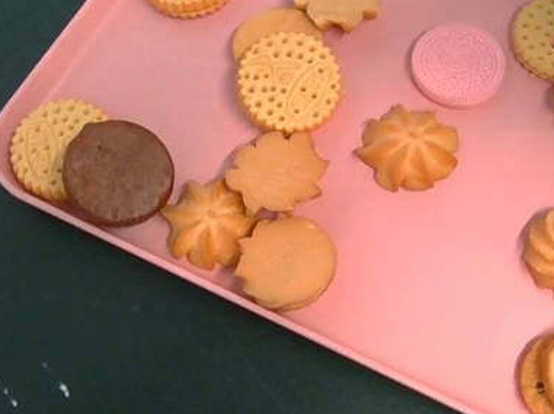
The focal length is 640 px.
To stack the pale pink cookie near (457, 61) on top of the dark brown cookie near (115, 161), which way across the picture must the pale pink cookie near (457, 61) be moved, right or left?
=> Left.
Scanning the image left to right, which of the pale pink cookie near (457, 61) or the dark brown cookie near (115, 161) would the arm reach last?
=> The pale pink cookie.
